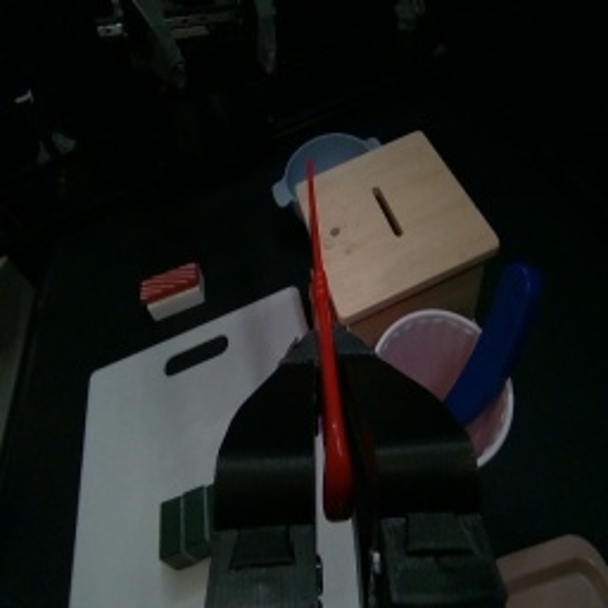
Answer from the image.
Which is the far one, pixel (440, 328) or pixel (378, 155)? pixel (378, 155)
is pixel (302, 138) nearer to camera compared to pixel (153, 507)
Answer yes or no. no
Judging from the image, how far is pixel (302, 138) from pixel (440, 328), in meters? Round it. 0.41
Need the closer of pixel (352, 556) and pixel (233, 516) to the camera. pixel (233, 516)
distance camera pixel (404, 260)
Measure in meters. Round it. 0.32
